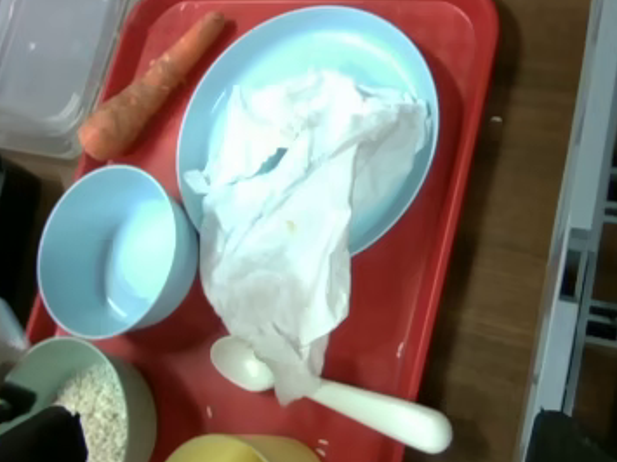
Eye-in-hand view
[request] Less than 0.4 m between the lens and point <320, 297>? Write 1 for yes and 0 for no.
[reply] 1
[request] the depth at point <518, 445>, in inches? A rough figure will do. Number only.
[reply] 12
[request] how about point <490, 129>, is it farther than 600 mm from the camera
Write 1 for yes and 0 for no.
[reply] 0
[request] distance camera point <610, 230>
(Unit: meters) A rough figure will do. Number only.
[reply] 0.30
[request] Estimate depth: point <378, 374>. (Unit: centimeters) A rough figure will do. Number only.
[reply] 33
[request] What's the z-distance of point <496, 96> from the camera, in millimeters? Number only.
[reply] 348
